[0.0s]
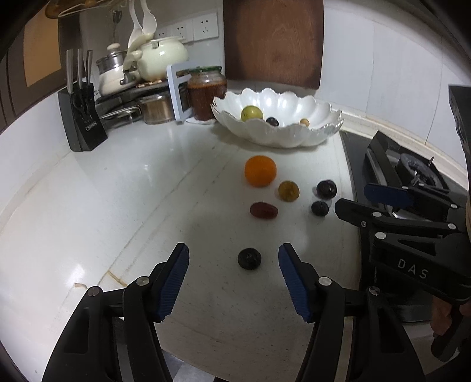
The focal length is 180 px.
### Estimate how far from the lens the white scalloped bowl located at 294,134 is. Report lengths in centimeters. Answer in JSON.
{"result_cm": 25.9}

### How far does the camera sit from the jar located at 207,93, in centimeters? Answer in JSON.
{"result_cm": 38.2}

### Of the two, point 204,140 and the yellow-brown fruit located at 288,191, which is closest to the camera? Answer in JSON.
{"result": "yellow-brown fruit located at 288,191"}

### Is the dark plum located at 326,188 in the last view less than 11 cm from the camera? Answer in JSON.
{"result": false}

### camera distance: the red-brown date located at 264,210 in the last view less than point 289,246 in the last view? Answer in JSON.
{"result": false}

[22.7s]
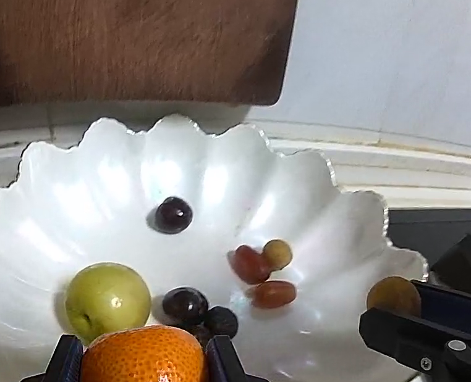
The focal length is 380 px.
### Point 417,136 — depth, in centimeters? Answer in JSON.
{"result_cm": 43.0}

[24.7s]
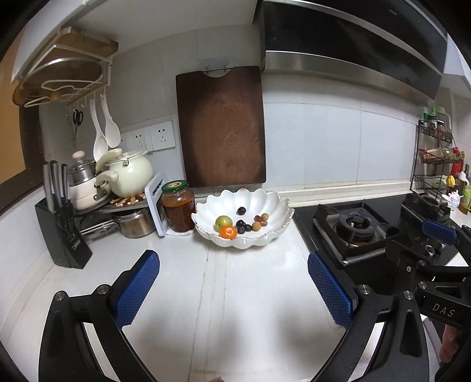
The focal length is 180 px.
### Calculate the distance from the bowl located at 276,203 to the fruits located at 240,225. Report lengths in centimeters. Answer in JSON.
{"result_cm": 14.8}

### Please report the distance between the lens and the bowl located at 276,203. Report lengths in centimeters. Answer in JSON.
{"result_cm": 56.8}

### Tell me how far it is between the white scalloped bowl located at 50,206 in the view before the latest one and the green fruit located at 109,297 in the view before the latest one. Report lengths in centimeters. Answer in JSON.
{"result_cm": 10.1}

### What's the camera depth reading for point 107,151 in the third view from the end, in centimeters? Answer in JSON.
{"result_cm": 38.7}

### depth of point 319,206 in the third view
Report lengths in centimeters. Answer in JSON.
{"result_cm": 48.9}

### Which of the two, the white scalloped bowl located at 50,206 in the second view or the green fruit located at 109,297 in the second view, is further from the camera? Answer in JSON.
{"result": "white scalloped bowl"}

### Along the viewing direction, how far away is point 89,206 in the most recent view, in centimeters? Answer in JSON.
{"result_cm": 44.9}

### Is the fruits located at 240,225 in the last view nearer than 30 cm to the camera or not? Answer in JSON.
{"result": false}

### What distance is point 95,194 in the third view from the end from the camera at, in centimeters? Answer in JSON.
{"result_cm": 26.2}

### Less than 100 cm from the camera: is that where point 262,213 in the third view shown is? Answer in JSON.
{"result": true}

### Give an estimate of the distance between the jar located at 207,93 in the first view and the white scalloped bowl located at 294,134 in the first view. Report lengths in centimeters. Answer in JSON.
{"result_cm": 25.1}

